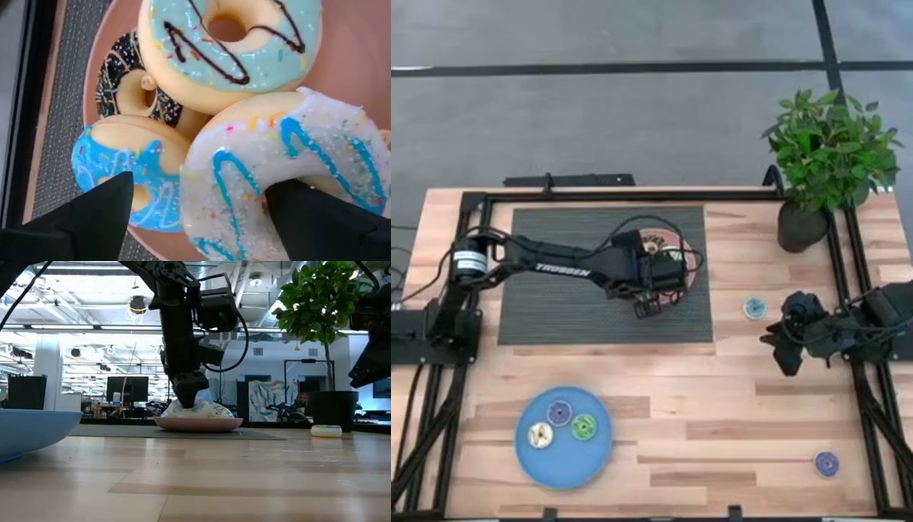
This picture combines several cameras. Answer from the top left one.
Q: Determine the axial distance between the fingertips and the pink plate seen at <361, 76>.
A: about 0.015 m
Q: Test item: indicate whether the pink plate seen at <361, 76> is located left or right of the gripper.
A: right
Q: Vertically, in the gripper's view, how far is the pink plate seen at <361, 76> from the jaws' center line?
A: 0.045 m up
